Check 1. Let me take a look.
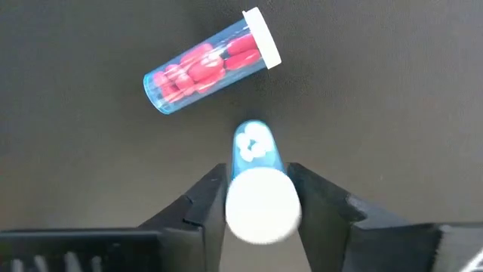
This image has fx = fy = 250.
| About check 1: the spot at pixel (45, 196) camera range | 161 millimeters. |
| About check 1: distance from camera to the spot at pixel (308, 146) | 146 millimeters. |
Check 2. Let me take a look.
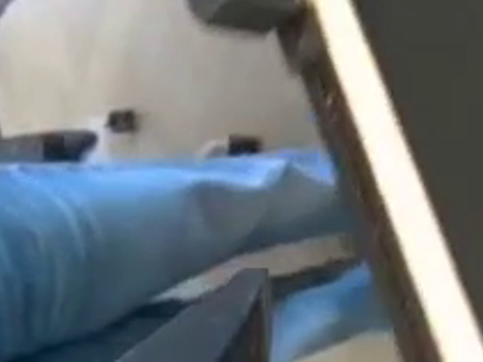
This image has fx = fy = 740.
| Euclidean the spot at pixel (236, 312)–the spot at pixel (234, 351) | 7 millimeters. |
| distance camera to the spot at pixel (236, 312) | 90 millimeters. |
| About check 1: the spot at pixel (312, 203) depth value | 79 millimeters. |
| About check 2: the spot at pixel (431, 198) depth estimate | 295 millimeters. |
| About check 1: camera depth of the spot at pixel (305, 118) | 140 millimeters. |
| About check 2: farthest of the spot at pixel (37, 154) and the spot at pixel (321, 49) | The spot at pixel (37, 154). |
